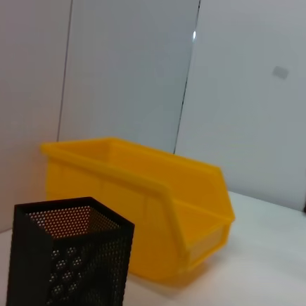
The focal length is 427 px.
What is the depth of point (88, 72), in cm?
62.2
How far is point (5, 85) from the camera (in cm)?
49.5
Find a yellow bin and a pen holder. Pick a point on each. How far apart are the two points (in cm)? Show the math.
Yellow bin: at (144, 206), depth: about 46.2 cm
Pen holder: at (67, 269), depth: about 31.7 cm
Difference in the image plane: about 5.3 cm
Depth difference = 46.2 - 31.7 = 14.5 cm
Straight-line distance = sqrt(difference in the image plane^2 + depth difference^2) = sqrt(5.3^2 + 14.5^2) = 15.4 cm
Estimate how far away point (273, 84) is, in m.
0.881
